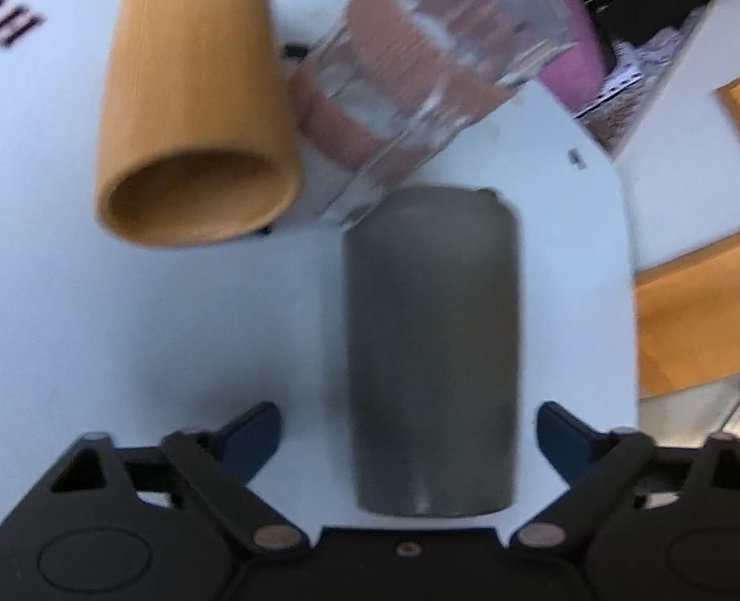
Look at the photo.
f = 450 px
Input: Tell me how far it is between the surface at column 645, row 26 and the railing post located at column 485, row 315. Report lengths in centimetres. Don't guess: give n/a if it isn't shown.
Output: n/a
Input: Where in the image do you see a bamboo-coloured wooden cup, and how far from the camera (in centimetres)? Don't guess: give n/a if it isn't shown.
Output: column 191, row 88, 10.7 centimetres
Input: At which pixel can you see the pale blue tabletop, and how far away, in centimetres? Don't guess: give n/a if it isn't shown.
Output: column 41, row 331, 12.2 centimetres
